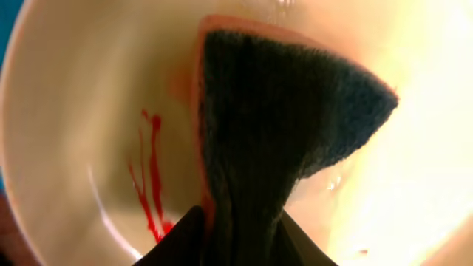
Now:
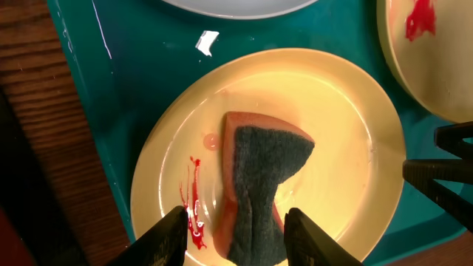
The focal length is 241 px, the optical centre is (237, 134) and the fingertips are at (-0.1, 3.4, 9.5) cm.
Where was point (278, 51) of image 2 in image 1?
out of view
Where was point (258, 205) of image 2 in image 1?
[244, 219]
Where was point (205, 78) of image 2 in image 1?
out of view
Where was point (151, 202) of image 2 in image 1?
[67, 191]
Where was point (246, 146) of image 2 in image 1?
[226, 82]
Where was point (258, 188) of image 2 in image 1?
[251, 183]
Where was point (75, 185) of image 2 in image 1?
out of view
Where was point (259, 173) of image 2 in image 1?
[253, 149]
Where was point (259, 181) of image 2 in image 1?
[254, 168]
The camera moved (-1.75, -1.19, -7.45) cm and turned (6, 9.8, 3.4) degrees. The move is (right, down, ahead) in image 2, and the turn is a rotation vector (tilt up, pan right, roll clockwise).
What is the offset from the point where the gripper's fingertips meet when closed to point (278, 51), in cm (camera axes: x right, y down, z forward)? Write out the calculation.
Same point in image 1: out of view, so can't triangulate
Depth ≈ 13.6 cm
Right of the camera = (x - centre x) · depth / focal length = (278 - 237) · 13.6 / 241 = 2.3 cm
Down from the camera = (y - centre y) · depth / focal length = (51 - 134) · 13.6 / 241 = -4.7 cm
From the fingertips = (right, down, depth) - fingertips = (2.3, -4.7, 13.6) - (-0.1, 3.4, 9.5) = (2.4, -8.1, 4.1) cm
Would closing now pinch that exact spot? no
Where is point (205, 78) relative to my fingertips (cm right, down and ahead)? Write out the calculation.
Same point in image 1: out of view, so can't triangulate
Depth ≈ 13.4 cm
Right of the camera = (x - centre x) · depth / focal length = (205 - 237) · 13.4 / 241 = -1.8 cm
Down from the camera = (y - centre y) · depth / focal length = (78 - 134) · 13.4 / 241 = -3.1 cm
From the fingertips = (right, down, depth) - fingertips = (-1.8, -3.1, 13.4) - (-0.1, 3.4, 9.5) = (-1.7, -6.5, 3.9) cm
Would closing now pinch that exact spot? no
